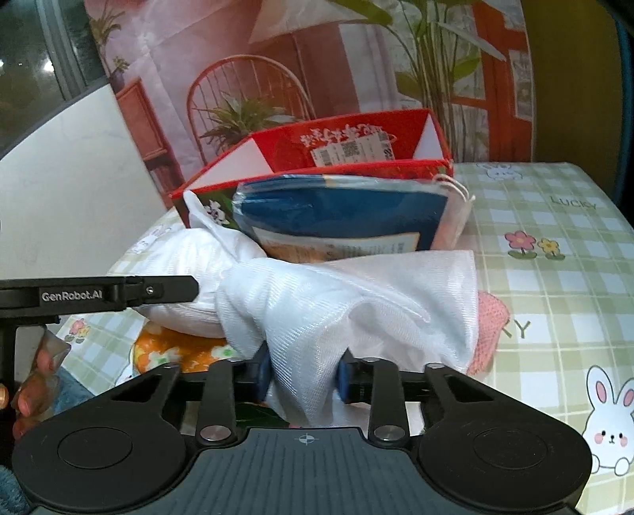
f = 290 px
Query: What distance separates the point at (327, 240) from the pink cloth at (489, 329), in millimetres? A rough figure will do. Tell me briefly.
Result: Around 161 mm.
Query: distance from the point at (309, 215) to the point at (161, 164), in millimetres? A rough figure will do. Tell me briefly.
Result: Best guess: 998 mm.
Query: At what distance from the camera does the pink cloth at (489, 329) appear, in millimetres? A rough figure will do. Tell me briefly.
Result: Approximately 216 mm.
